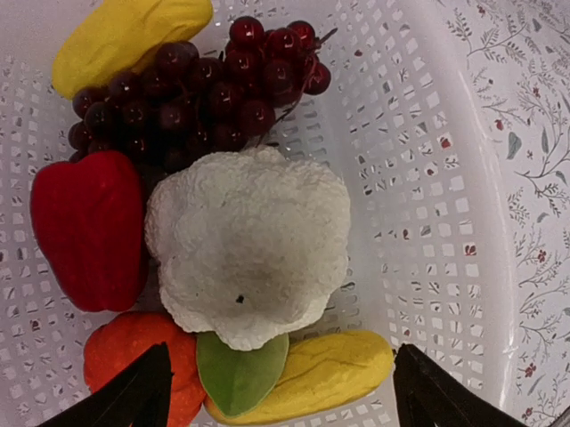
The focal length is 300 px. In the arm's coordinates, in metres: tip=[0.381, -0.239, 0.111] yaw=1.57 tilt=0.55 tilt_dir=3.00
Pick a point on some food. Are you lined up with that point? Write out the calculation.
Food: at (333, 369)
Spot straight below the gripper: (274, 327)
Offset right in the image ≈ 0.032 m
Offset up in the image ≈ -0.029 m
Image right, in the arm's axes = (cos(yaw), sin(yaw)) = (cos(1.57), sin(1.57)) = (0.001, 1.000)
Image up, in the arm's axes = (-sin(yaw), cos(yaw)) = (-1.000, 0.001)
Move = offset right × image right + offset up × image up = 0.032 × (0.001, 1.000) + (-0.029) × (-1.000, 0.001) = (0.029, 0.032) m
Goal = tip + move = (0.381, -0.239) + (0.029, 0.032) = (0.410, -0.207) m
Distance to move = √(0.029² + 0.032²) = 0.043 m
Lined up (within 0.02 m)? 0.043 ≥ 0.02, so no
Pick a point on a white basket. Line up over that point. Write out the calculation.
White basket: at (430, 280)
Spot straight below the gripper: (274, 327)
Offset right in the image ≈ 0.084 m
Offset up in the image ≈ 0.019 m
Image right, in the arm's axes = (cos(yaw), sin(yaw)) = (cos(1.57), sin(1.57)) = (0.001, 1.000)
Image up, in the arm's axes = (-sin(yaw), cos(yaw)) = (-1.000, 0.001)
Move = offset right × image right + offset up × image up = 0.084 × (0.001, 1.000) + 0.019 × (-1.000, 0.001) = (-0.019, 0.084) m
Goal = tip + move = (0.381, -0.239) + (-0.019, 0.084) = (0.362, -0.155) m
Distance to move = √((-0.019)² + 0.084²) = 0.086 m
Lined up already (within 0.02 m)? 0.086 ≥ 0.02, so no
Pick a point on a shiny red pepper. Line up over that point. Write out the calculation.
Shiny red pepper: at (87, 202)
Spot straight below the gripper: (274, 327)
Offset right in the image ≈ -0.094 m
Offset up in the image ≈ 0.059 m
Image right, in the arm's axes = (cos(yaw), sin(yaw)) = (cos(1.57), sin(1.57)) = (0.001, 1.000)
Image up, in the arm's axes = (-sin(yaw), cos(yaw)) = (-1.000, 0.001)
Move = offset right × image right + offset up × image up = -0.094 × (0.001, 1.000) + 0.059 × (-1.000, 0.001) = (-0.059, -0.094) m
Goal = tip + move = (0.381, -0.239) + (-0.059, -0.094) = (0.322, -0.333) m
Distance to move = √((-0.059)² + (-0.094)²) = 0.111 m
Lined up already (within 0.02 m)? 0.111 ≥ 0.02, so no
